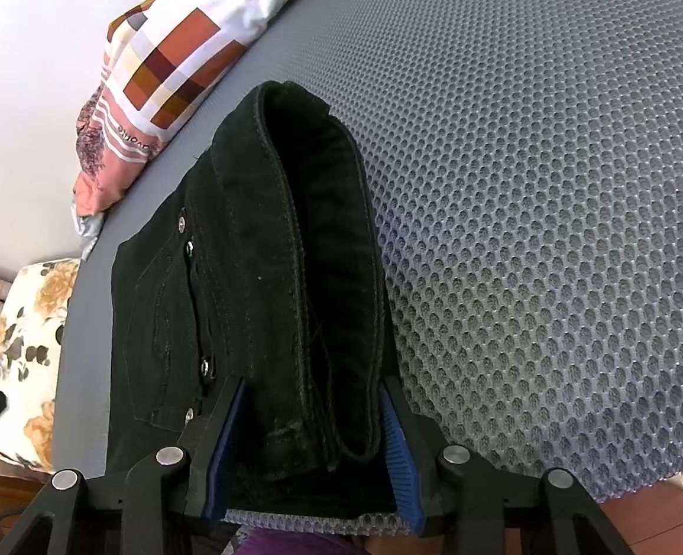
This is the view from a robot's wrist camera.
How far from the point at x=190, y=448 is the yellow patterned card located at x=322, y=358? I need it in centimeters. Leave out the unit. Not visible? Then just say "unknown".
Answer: unknown
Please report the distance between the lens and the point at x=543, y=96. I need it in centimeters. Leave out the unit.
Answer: 12.8
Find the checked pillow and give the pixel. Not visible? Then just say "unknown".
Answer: x=194, y=33
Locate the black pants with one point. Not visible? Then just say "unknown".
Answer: x=253, y=270
